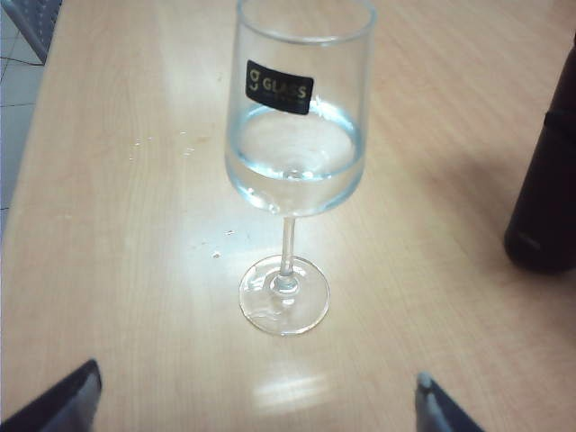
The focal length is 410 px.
What lateral offset separates the black thermos cup from the gripper's fingertips, in centimetres?
Answer: 20.5 cm to the right
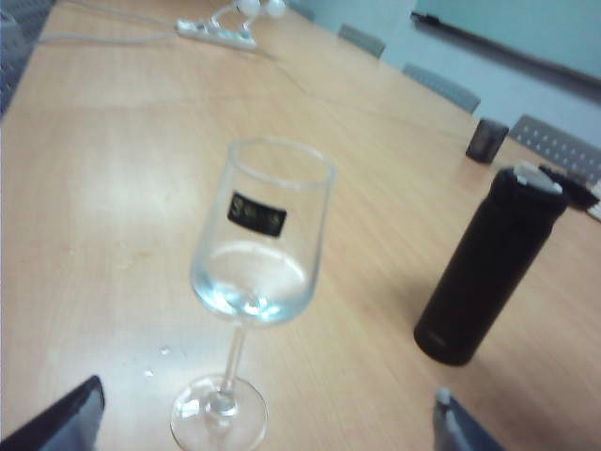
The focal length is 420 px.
What lateral offset separates the black thermos cup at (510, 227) from the gripper's fingertips, in centimetres?
Answer: 17.6 cm to the right
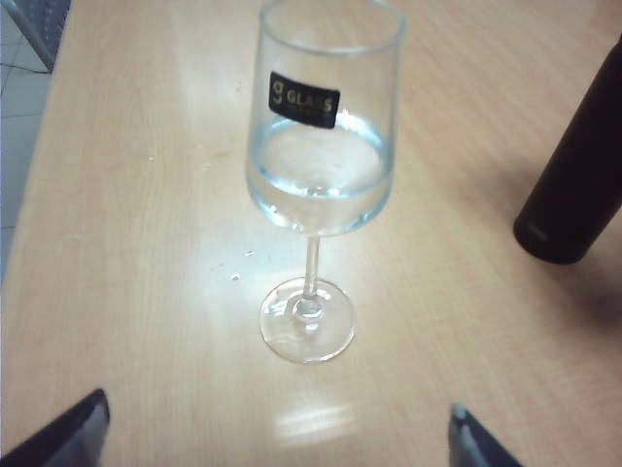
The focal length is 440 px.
What lateral offset separates the black thermos cup from the gripper's fingertips, in centimetres?
Answer: 20.7 cm to the right
